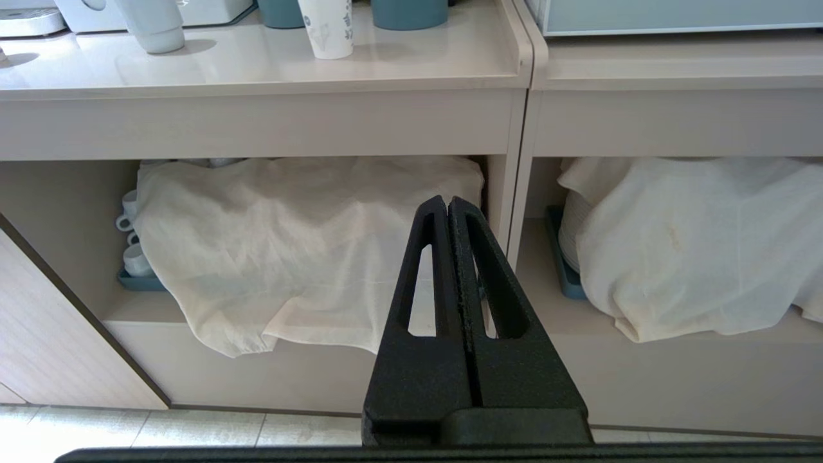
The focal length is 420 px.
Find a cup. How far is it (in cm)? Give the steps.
Location: (335, 23)
Edges: (307, 29), (352, 29)
Apparent span = 352 - 307 = 45 px
Real span ≈ 5.6 cm
Depth = focal length × real span / apparent span = 420 × 5.6 / 45 = 52.3 cm
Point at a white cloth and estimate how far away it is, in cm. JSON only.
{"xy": [275, 235], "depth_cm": 79.6}
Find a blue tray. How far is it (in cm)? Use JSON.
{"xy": [567, 275], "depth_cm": 84.4}
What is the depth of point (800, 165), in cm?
64.2
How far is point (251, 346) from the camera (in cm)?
85.2
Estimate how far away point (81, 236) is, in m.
0.828
